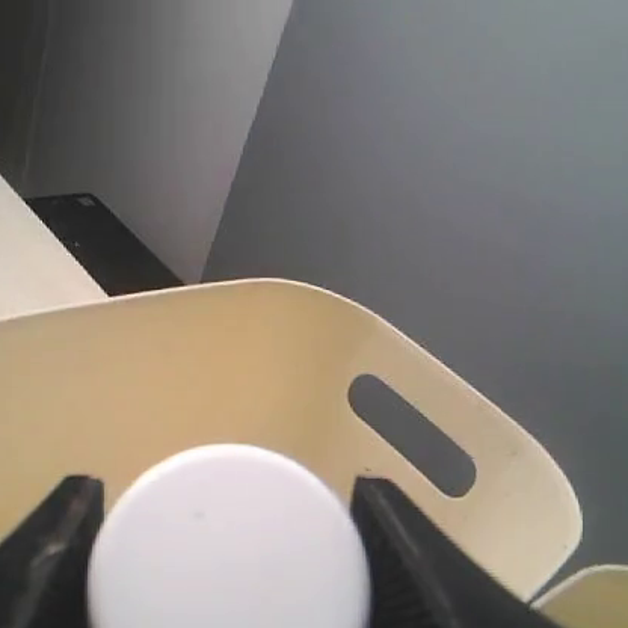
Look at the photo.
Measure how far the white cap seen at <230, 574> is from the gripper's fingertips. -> 0.035 metres
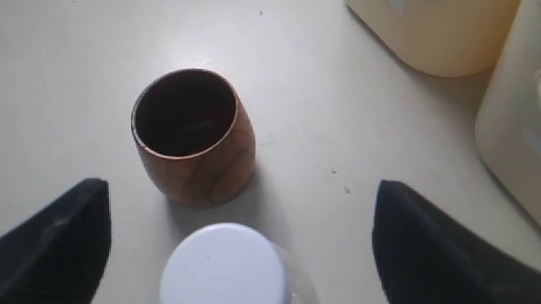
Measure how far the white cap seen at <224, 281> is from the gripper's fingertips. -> 0.028 metres
